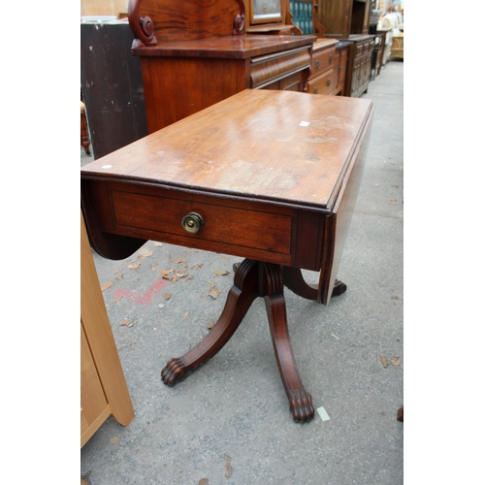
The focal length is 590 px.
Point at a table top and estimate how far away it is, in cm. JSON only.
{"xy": [250, 150], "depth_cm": 125.1}
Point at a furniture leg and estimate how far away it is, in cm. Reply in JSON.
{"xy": [283, 344], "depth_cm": 164.8}
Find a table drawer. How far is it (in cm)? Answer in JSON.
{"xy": [210, 214], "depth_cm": 114.2}
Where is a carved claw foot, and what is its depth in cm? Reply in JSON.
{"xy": [302, 406], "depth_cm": 152.2}
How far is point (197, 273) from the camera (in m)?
2.189
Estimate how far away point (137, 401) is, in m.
1.591
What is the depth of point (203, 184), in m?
1.105
